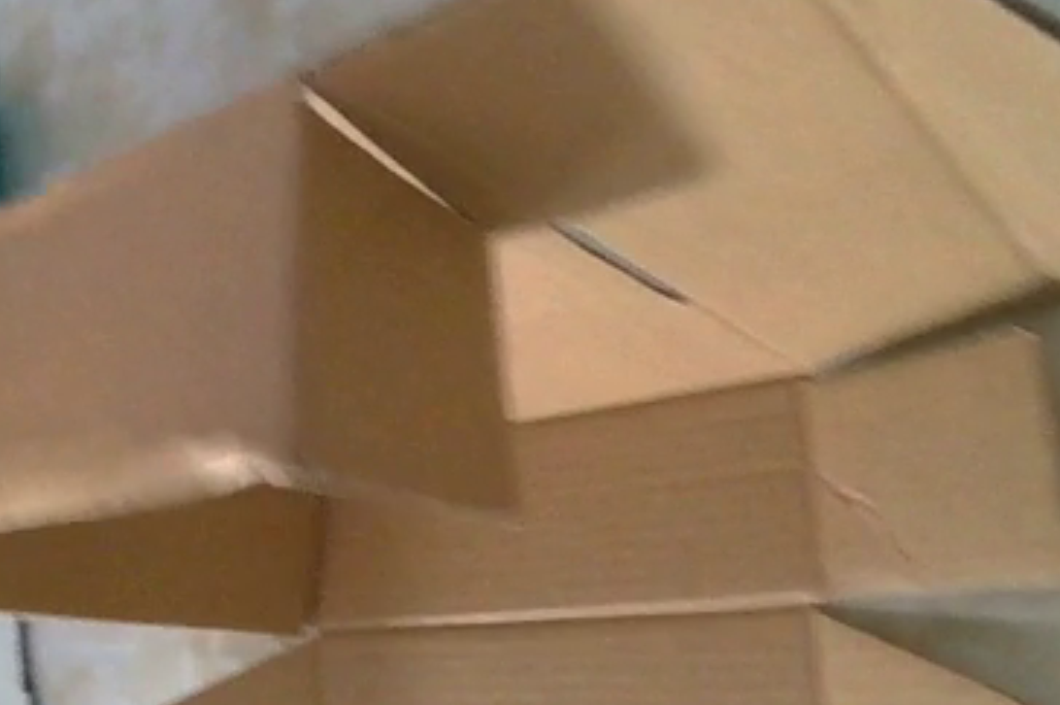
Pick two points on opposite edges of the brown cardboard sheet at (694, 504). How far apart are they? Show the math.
True size ≈ 4.7 cm
Endpoints: (687, 398), (701, 607)
Size in pixels = sqrt((701 - 687)^2 + (607 - 398)^2) = 209 px
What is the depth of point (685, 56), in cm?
13.1
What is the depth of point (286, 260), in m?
0.13
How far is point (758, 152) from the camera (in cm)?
15.3
